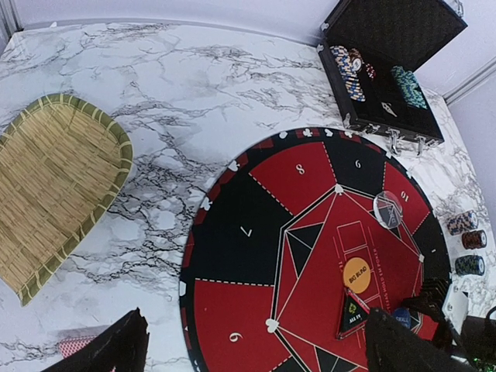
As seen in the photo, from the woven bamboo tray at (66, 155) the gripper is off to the right.
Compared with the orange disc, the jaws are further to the left in the image.
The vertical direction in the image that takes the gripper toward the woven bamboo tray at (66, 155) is up.
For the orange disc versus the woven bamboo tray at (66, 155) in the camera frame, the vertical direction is down.
